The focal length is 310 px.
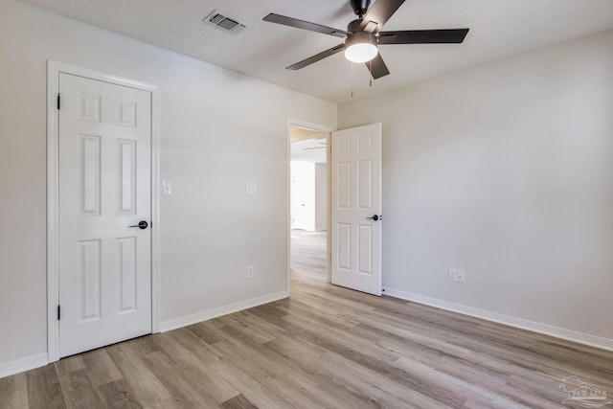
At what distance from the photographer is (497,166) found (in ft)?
9.64

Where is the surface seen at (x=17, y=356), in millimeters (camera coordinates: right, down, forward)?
(-1955, 1031, 2070)

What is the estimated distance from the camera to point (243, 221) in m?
3.31

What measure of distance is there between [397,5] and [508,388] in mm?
2365

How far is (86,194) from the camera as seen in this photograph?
236 cm

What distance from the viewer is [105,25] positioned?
234 cm

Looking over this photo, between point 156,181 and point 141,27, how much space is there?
121 centimetres

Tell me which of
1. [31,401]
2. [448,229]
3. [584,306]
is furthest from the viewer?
[448,229]

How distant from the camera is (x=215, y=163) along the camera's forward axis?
307cm

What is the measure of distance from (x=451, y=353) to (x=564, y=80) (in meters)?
2.46

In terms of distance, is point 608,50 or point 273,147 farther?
point 273,147

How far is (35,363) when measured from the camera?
2125mm

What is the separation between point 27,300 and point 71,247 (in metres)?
0.42

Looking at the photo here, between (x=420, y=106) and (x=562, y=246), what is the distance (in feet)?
6.33

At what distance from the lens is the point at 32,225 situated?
2131 mm

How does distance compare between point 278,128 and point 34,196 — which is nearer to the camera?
point 34,196

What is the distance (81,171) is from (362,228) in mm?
2922

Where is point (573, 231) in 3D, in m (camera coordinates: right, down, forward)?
(2.24, 0.23, 2.57)

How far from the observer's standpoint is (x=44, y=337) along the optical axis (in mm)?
2164

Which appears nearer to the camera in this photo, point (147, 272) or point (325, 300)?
point (147, 272)

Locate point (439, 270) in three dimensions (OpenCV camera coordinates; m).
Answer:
(1.46, 0.73, 3.37)

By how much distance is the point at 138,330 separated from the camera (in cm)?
260

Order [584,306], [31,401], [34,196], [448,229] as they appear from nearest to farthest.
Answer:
[31,401]
[34,196]
[584,306]
[448,229]
